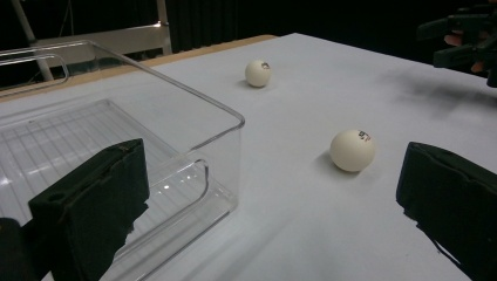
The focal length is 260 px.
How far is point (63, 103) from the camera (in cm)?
33.1
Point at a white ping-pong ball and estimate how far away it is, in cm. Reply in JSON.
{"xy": [353, 148], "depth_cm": 22.4}
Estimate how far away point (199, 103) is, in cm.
19.4
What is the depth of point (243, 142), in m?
0.278
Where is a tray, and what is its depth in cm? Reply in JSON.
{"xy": [102, 102], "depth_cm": 33.5}
